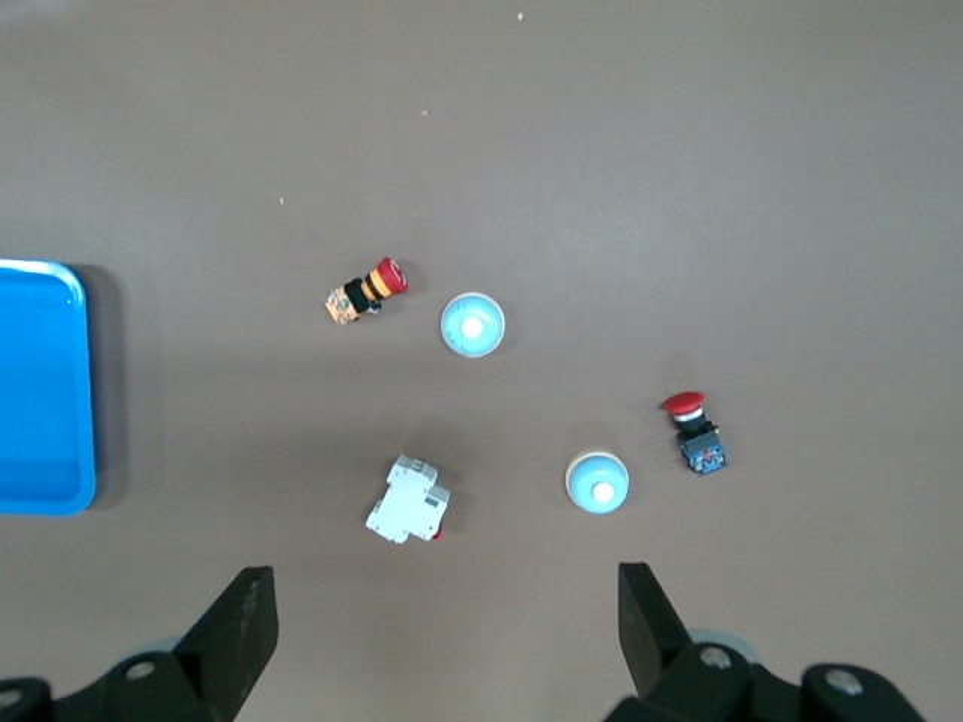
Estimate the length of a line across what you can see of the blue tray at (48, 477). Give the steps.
True size ≈ 26.2 cm
Edges: (48, 262), (48, 515)
Apparent size = 515 - 262 = 253 px
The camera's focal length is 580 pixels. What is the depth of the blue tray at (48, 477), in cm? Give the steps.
Depth = focal length * true size / apparent size = 580 * 26.2 / 253 = 60.1 cm
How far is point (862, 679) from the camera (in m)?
0.094
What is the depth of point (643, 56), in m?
0.551
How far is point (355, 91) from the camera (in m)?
0.566
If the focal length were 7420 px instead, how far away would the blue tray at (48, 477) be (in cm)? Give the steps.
Depth = focal length * true size / apparent size = 7420 * 26.2 / 253 = 768.4 cm
